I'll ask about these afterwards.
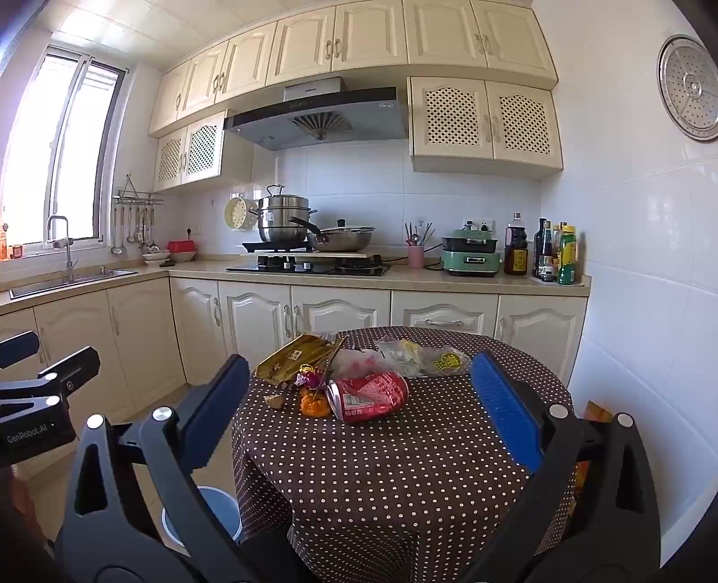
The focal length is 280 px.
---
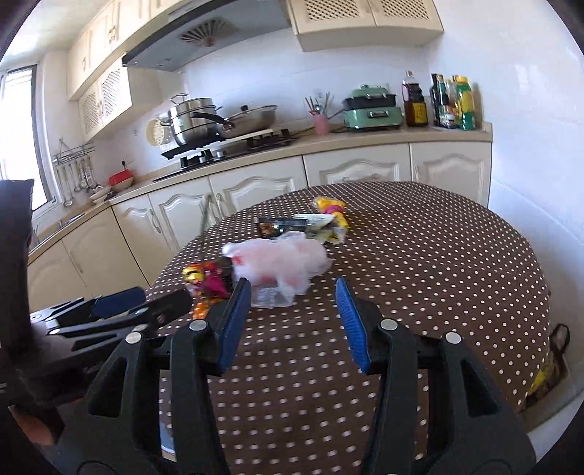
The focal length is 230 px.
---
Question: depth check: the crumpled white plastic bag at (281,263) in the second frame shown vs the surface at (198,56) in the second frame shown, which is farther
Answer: the surface at (198,56) in the second frame shown

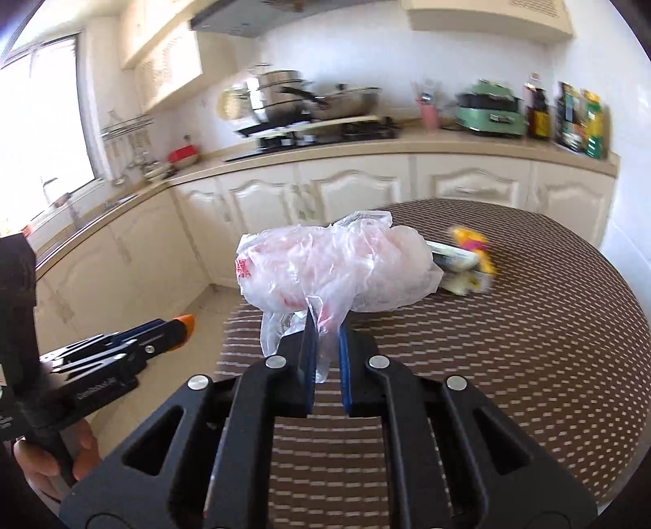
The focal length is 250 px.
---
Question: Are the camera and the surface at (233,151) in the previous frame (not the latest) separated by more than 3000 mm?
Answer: no

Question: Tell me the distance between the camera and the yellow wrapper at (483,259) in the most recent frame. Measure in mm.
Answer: around 260 mm

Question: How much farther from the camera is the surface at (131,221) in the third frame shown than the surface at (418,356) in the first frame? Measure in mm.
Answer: 532 mm

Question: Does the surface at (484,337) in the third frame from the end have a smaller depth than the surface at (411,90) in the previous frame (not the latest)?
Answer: yes

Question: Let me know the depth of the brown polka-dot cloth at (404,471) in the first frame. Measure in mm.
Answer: around 241 mm

